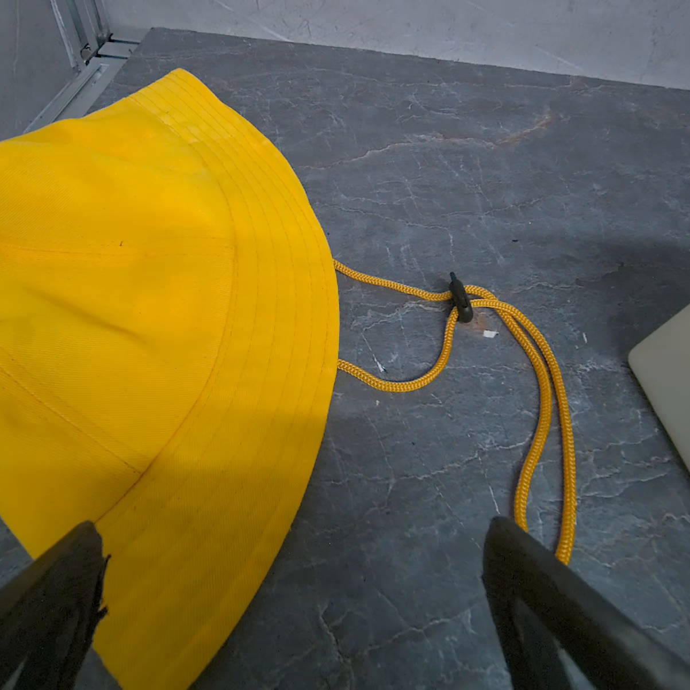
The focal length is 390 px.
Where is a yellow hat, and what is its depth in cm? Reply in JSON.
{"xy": [115, 305], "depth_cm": 16.1}
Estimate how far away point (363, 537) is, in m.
0.138
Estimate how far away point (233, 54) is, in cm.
32.4
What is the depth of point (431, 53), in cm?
36.0
